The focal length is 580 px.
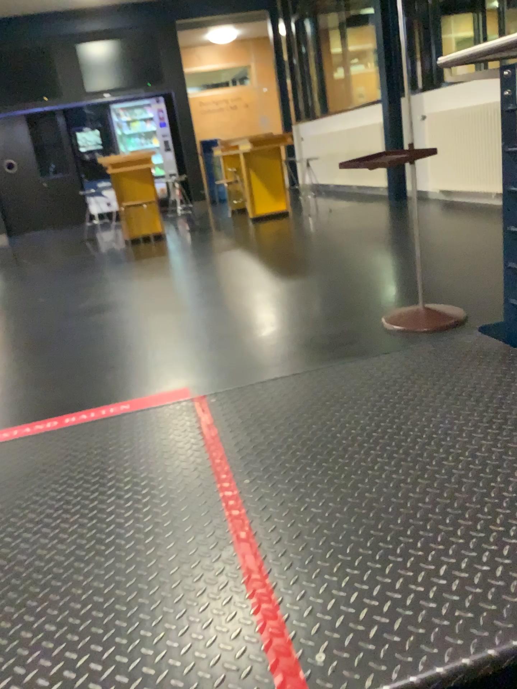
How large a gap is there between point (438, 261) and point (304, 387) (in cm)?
171

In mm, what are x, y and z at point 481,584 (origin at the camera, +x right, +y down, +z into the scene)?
(402, 443, 1032)

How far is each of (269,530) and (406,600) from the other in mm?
350

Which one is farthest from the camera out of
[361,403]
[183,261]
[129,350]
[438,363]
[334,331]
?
[183,261]

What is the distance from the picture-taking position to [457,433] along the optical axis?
60.4 inches

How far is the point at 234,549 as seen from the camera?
4.04 feet

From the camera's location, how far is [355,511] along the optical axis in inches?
50.9

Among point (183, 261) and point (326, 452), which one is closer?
point (326, 452)

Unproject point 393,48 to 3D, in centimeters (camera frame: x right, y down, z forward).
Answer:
(52, -110, 220)

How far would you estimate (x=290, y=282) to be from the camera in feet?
11.4

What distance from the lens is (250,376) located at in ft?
7.03

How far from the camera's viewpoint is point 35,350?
2912 millimetres

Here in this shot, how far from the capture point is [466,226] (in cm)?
404

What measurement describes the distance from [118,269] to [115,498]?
355 cm

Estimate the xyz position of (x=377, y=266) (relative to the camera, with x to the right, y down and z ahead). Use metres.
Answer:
(0.74, -0.43, 3.54)

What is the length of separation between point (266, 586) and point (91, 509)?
56 cm

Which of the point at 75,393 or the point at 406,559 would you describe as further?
the point at 75,393

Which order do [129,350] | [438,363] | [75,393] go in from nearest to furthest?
[438,363] → [75,393] → [129,350]

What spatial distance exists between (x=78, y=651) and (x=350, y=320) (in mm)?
1860

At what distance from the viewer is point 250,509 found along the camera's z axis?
4.47 ft

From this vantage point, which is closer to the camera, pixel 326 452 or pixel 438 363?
pixel 326 452

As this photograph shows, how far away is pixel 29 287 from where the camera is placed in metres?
4.57

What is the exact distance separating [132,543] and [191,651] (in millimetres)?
354
